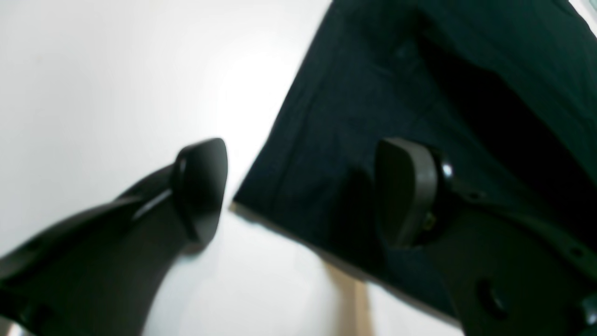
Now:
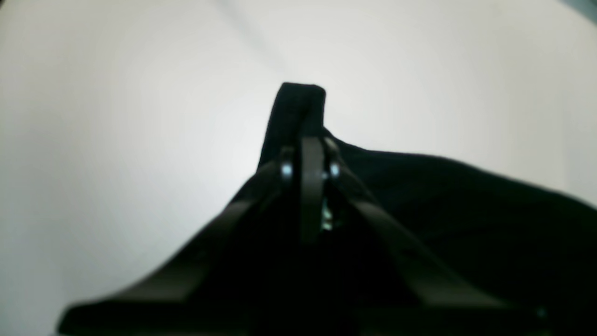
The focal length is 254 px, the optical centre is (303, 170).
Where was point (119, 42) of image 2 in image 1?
out of view
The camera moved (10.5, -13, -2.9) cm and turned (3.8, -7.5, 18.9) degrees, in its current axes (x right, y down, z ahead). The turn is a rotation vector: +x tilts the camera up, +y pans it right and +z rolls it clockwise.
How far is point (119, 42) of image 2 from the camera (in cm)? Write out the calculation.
Same point in image 1: out of view, so can't triangulate
Estimated depth ≈ 22.5 cm
